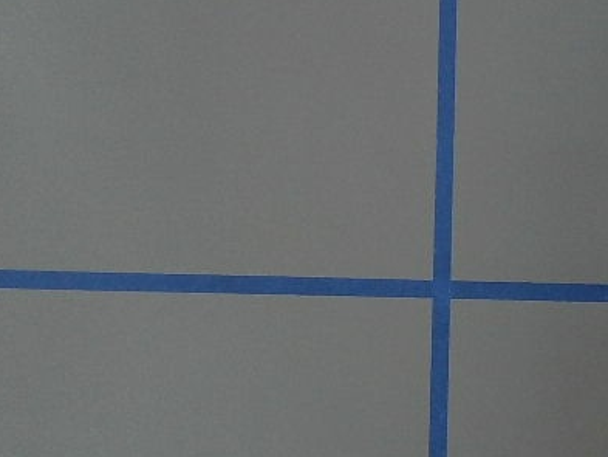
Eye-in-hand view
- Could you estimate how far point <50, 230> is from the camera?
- Its depth is about 445 millimeters.
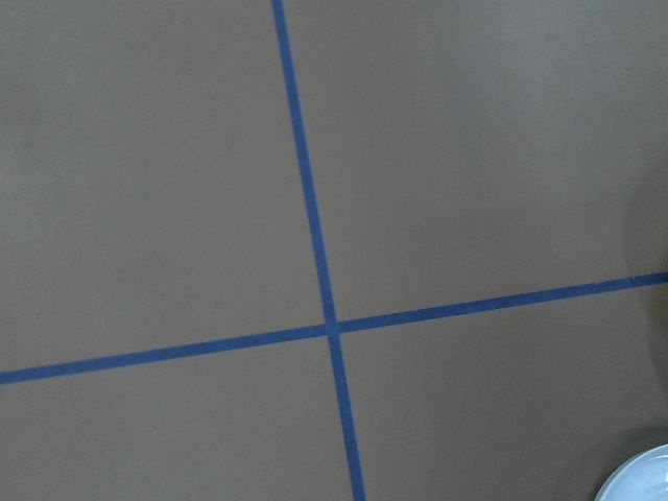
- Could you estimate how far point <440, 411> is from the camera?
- Its depth is about 426 millimeters.
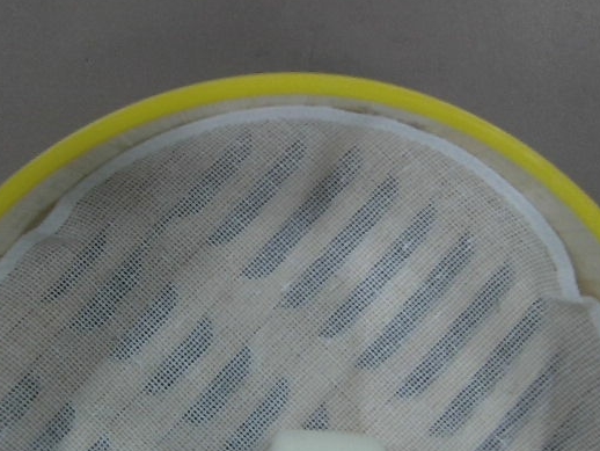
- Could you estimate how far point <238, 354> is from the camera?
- Its depth is about 179 millimeters.
